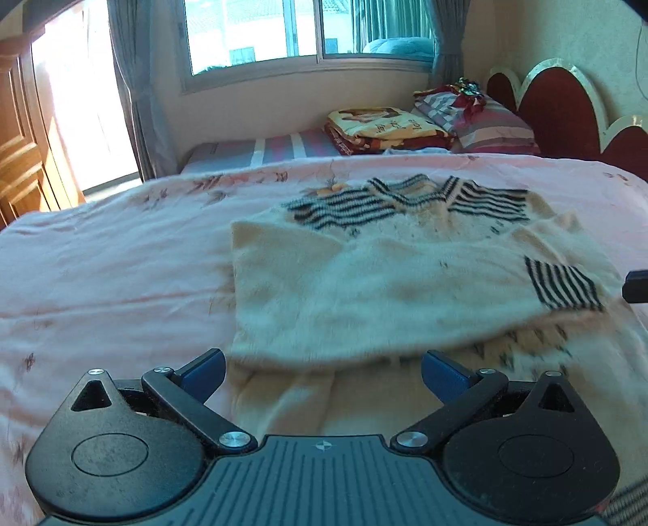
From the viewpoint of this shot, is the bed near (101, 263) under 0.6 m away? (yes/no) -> Yes
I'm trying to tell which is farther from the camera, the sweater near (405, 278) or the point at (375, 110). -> The point at (375, 110)
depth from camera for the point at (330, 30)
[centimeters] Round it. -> 146 cm
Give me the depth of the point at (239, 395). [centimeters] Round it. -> 19 cm
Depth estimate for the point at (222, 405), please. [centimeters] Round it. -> 18 cm
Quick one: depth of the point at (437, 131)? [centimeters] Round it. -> 121 cm
